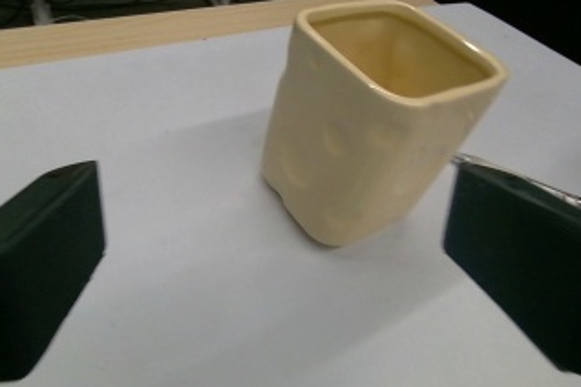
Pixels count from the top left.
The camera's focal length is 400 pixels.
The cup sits 0.155 meters from the camera.
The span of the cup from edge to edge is 0.097 meters.
